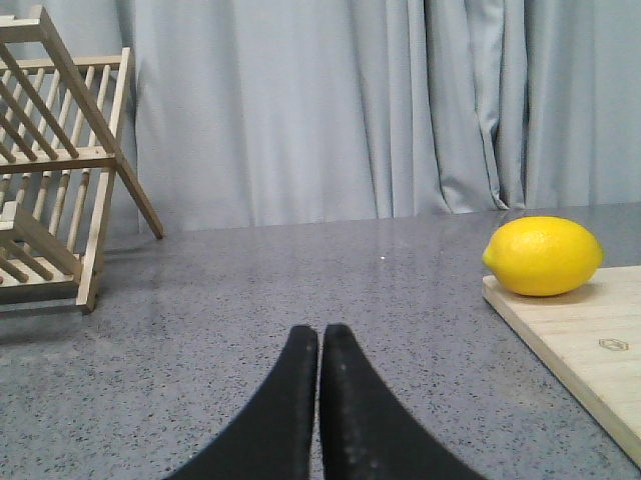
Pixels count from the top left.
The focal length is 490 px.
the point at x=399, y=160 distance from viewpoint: 75.6 cm
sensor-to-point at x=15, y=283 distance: 46.8 cm
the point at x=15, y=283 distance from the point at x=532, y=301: 46.0 cm
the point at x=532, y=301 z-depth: 39.3 cm
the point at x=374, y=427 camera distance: 7.3 cm
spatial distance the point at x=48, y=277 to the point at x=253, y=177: 36.9 cm
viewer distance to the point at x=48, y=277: 46.2 cm
